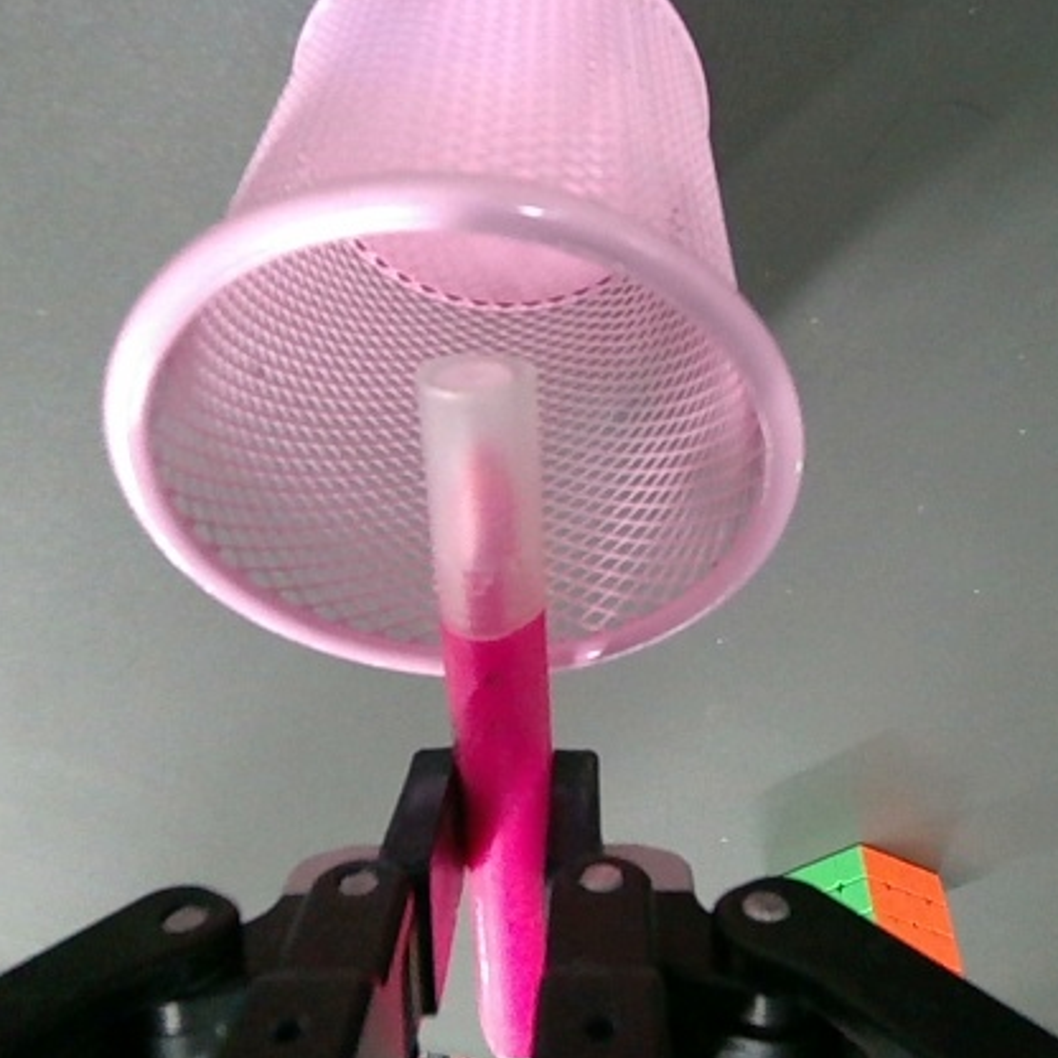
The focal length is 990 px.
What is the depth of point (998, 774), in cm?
38.5
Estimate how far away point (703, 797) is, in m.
0.402
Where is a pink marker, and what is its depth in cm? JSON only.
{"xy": [492, 698], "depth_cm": 13.4}
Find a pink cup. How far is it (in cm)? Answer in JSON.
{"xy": [461, 291], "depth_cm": 21.1}
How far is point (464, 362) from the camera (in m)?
0.121
